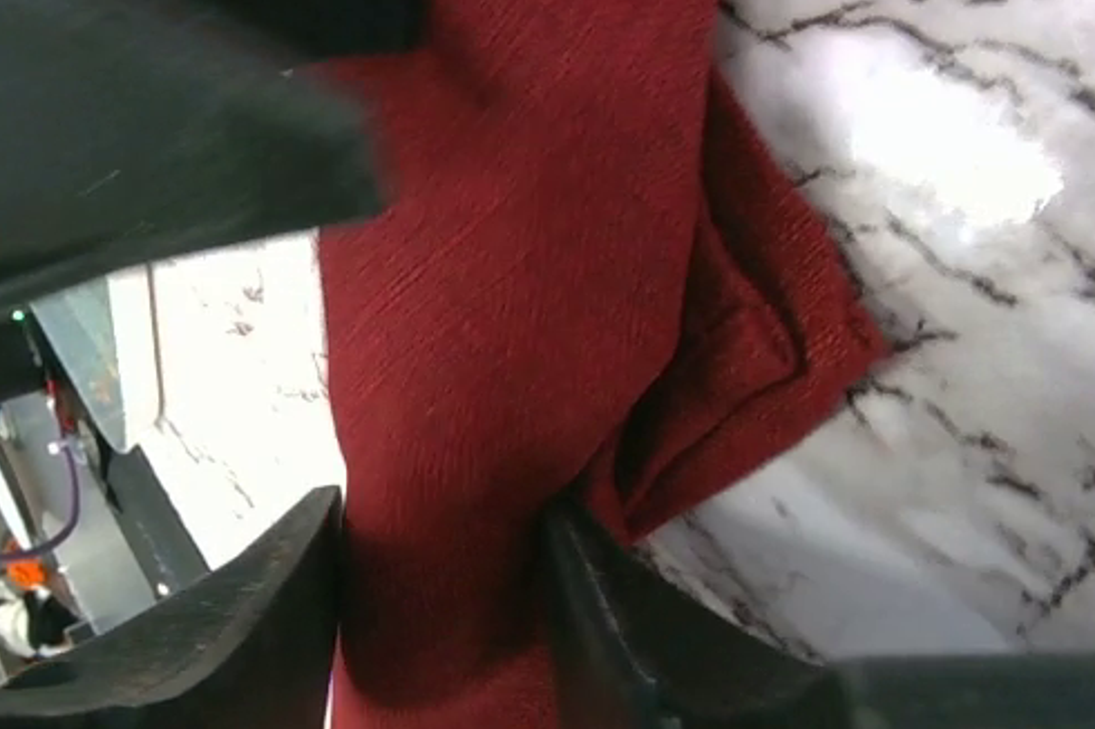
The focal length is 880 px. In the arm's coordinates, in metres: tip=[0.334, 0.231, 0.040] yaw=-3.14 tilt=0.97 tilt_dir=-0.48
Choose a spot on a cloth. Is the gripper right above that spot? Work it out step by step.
Cloth: at (588, 307)
Spot straight below the gripper: (553, 455)
Offset right in the picture ≈ 0.029 m
Offset up in the picture ≈ 0.044 m
Picture right, in the arm's axes = (cos(yaw), sin(yaw)) = (cos(-3.14), sin(-3.14)) = (-1.000, -0.002)
Picture up, in the arm's axes = (-sin(yaw), cos(yaw)) = (0.002, -1.000)
Move = offset right * picture right + offset up * picture up = 0.029 * (-1.000, -0.002) + 0.044 * (0.002, -1.000) = (-0.029, -0.044) m
Goal = tip + move = (0.334, 0.231) + (-0.029, -0.044) = (0.305, 0.187) m
Length of the move = sqrt((-0.029)^2 + (-0.044)^2) = 0.053 m
Lined up (within 0.02 m)? 0.053 >= 0.02, so no
